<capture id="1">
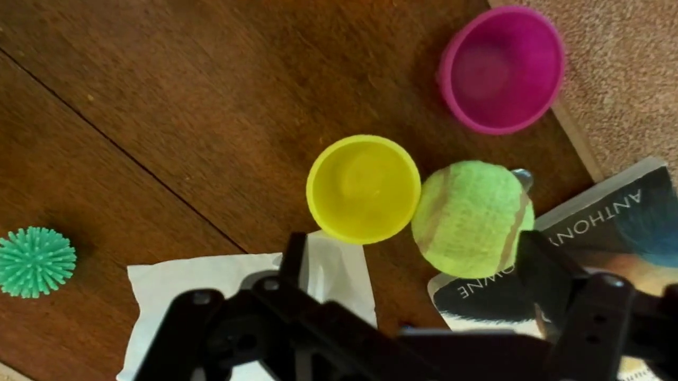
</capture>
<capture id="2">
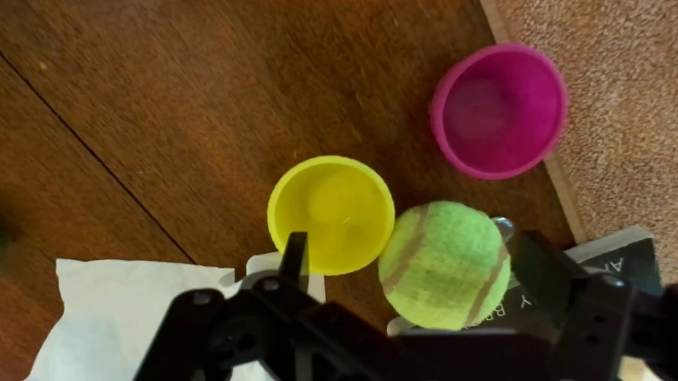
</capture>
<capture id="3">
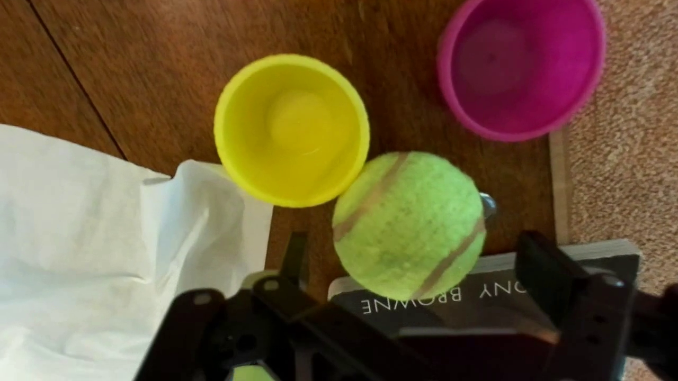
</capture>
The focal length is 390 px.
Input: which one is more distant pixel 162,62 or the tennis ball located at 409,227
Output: pixel 162,62
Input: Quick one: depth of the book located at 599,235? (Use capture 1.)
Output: approx. 0.241 m
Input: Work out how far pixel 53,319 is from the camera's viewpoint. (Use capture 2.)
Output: approx. 0.227 m
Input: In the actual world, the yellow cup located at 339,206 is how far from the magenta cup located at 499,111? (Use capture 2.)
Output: approx. 0.097 m
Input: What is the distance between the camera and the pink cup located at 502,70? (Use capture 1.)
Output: approx. 0.215 m
